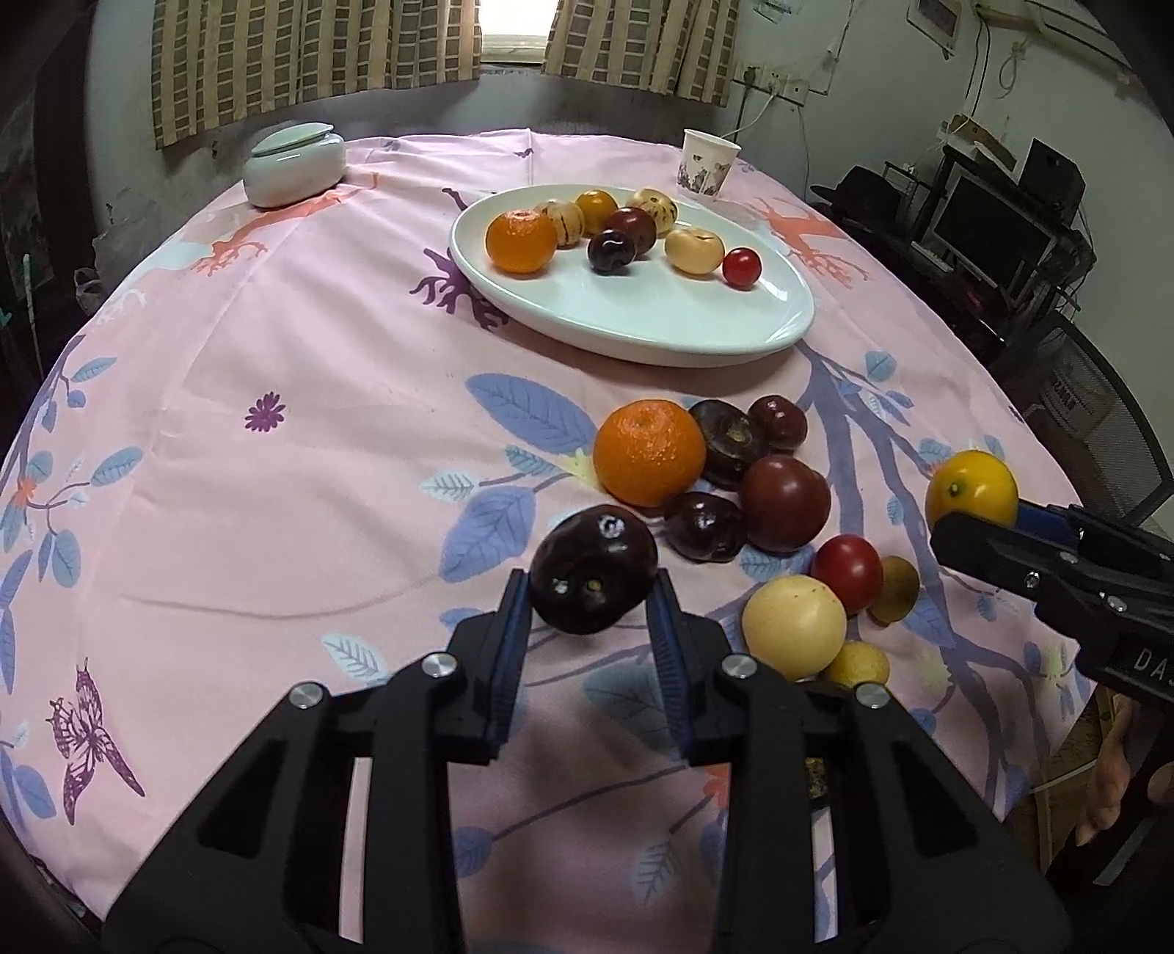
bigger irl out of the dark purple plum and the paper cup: the paper cup
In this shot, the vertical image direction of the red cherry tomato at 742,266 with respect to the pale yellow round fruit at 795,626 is up.
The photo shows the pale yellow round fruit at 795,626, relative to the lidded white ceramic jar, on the right.
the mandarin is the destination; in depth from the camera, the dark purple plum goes farther
